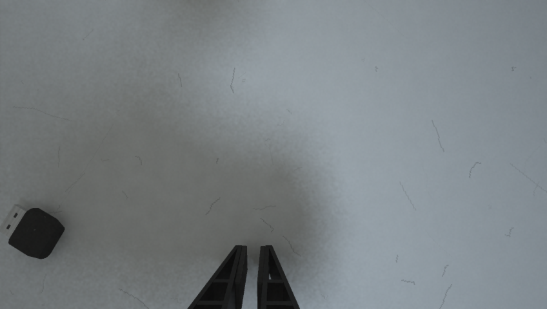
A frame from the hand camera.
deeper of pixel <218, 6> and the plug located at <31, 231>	pixel <218, 6>
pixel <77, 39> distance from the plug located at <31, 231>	10.6 cm
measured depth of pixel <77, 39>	16.6 cm
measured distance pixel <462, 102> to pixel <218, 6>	13.8 cm
